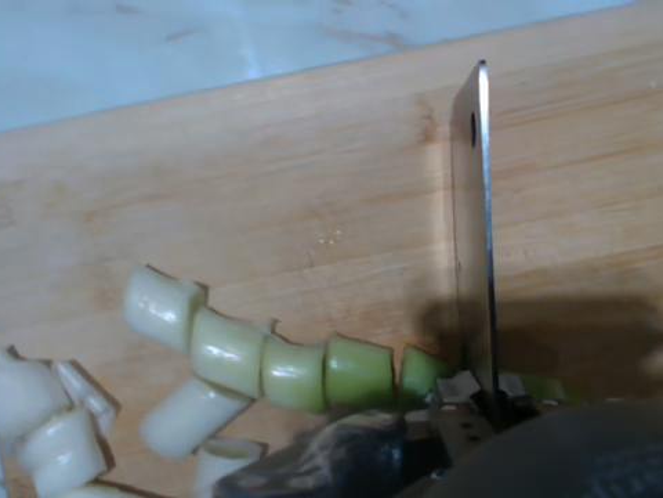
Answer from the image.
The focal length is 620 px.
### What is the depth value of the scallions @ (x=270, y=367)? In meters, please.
0.245 m

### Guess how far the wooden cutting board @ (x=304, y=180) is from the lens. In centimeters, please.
25.4 cm

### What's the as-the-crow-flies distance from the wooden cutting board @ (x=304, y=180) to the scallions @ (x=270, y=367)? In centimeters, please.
7.5 cm

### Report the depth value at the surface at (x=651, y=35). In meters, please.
0.246 m

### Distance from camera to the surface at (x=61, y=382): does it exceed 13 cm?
Yep

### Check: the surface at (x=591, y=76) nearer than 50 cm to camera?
Yep

